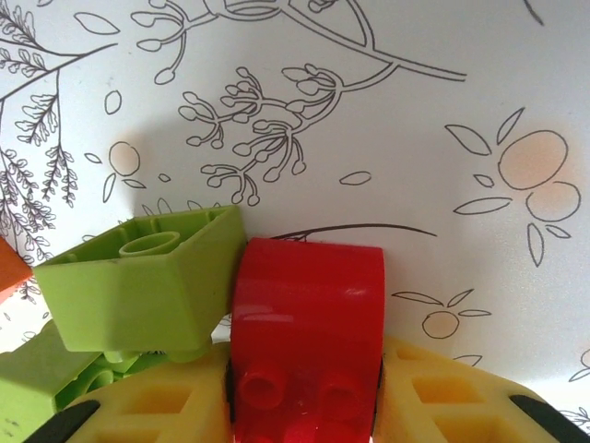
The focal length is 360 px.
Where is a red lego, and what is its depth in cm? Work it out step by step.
Location: (310, 299)
Edge pixels: (232, 339), (382, 346)
Apparent size = √((382 − 232)² + (346 − 339)²) = 150 px
Real size ≈ 3.1 cm
Depth = focal length × real size ÷ apparent size = 360 × 3.1 ÷ 150 = 7.4 cm
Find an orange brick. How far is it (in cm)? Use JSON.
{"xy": [15, 271], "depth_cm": 10.7}
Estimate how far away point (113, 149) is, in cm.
9.1
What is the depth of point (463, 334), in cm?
8.7
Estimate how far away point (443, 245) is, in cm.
8.1
